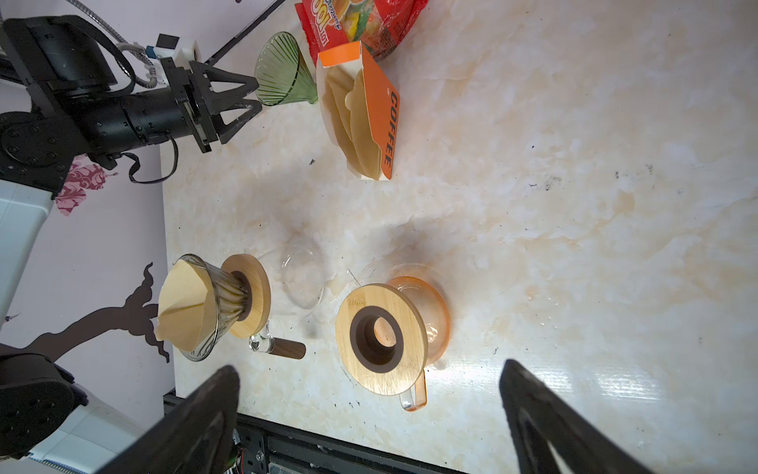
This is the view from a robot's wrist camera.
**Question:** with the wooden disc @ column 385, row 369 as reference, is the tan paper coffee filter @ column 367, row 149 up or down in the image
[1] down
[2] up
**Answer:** [2] up

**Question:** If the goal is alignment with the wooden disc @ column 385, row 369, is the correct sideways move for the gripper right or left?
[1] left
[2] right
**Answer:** [2] right

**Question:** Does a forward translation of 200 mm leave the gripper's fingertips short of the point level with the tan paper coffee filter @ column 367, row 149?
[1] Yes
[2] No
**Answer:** [1] Yes

